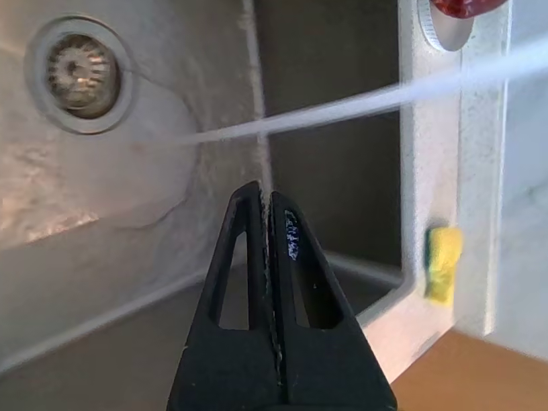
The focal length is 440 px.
Compute the depth of the surface at column 95, row 191 in camera coordinates. Answer in centimetres. Just the number.
Answer: 46.2
Compute the depth of the surface at column 337, row 244 in camera coordinates. Answer in centimetres. Just the number.
Answer: 59.2
Compute the depth of the surface at column 85, row 211 in camera coordinates. Answer in centimetres. Just the number.
Answer: 45.6
Compute the depth of the surface at column 277, row 140 in camera coordinates. Answer in centimetres. Just the number.
Answer: 61.0
Compute the depth of the surface at column 13, row 298 in camera coordinates. Answer in centimetres. Just the number.
Answer: 40.3
Compute the depth of the surface at column 225, row 13 in camera coordinates. Answer in centimetres. Just the number.
Answer: 58.0
Camera distance of the surface at column 462, row 82 (centimetres)? Just the number.
Answer: 55.4
Checking: how far is the surface at column 85, row 211 from the surface at column 277, row 140 (centimetres)? Just the number.
Answer: 27.8
